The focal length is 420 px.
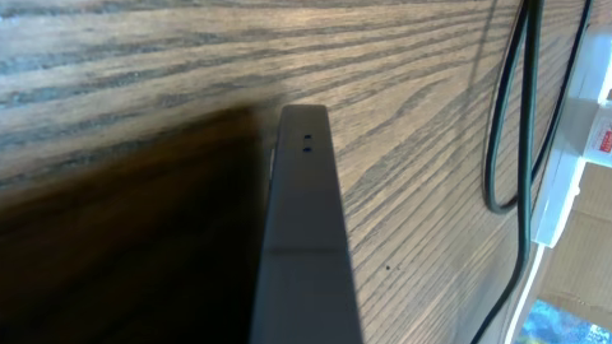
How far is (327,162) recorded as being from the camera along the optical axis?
0.217 feet

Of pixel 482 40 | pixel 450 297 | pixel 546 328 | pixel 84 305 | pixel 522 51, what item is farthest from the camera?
pixel 546 328

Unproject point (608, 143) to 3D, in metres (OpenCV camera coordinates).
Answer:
(0.246, -0.023, 0.333)

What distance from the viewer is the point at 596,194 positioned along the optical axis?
722mm

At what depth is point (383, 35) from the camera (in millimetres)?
104

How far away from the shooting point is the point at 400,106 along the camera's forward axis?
0.122 m

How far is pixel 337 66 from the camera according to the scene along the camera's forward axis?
0.305 ft

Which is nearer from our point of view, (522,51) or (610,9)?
(522,51)

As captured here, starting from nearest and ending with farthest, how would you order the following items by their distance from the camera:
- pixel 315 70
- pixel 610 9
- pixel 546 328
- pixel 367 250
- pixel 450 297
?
1. pixel 315 70
2. pixel 367 250
3. pixel 450 297
4. pixel 610 9
5. pixel 546 328

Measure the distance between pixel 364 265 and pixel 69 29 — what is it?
0.108 metres

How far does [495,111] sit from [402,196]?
0.082 meters

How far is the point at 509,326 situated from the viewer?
492 mm

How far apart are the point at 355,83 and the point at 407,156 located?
44 mm

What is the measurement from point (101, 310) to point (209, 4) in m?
0.050

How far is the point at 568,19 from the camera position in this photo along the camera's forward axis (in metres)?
0.270

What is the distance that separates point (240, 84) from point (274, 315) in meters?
0.043

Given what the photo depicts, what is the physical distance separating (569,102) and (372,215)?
311mm

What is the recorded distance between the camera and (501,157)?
235mm

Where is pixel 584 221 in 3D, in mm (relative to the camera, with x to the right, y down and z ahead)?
(508, 90, 747)

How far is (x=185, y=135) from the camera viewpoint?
0.067m

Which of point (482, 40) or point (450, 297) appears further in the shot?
point (450, 297)

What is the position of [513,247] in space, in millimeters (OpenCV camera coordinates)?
(182, 67, 361)

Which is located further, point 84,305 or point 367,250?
point 367,250
